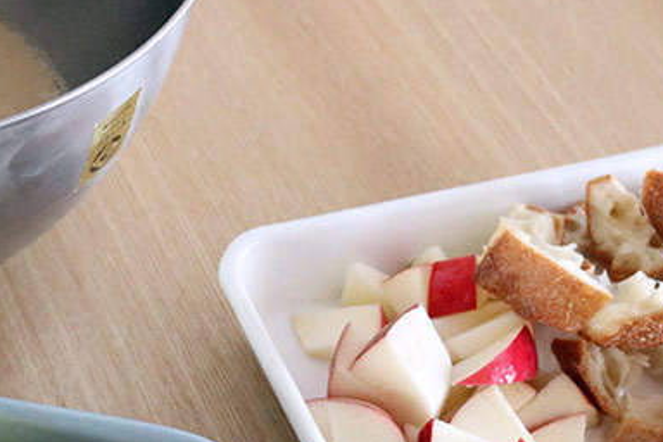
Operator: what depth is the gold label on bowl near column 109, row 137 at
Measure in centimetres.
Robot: I'd estimate 54.2 centimetres.
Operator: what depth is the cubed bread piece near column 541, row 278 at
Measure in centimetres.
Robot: I'd estimate 60.7 centimetres.
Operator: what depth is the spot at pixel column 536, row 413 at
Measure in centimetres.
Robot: I'd estimate 61.2 centimetres.
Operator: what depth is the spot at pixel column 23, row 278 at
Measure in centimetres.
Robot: I'd estimate 63.8 centimetres.
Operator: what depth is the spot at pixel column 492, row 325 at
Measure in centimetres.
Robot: I'd estimate 62.2 centimetres.
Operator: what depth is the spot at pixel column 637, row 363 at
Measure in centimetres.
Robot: I'd estimate 61.6 centimetres.
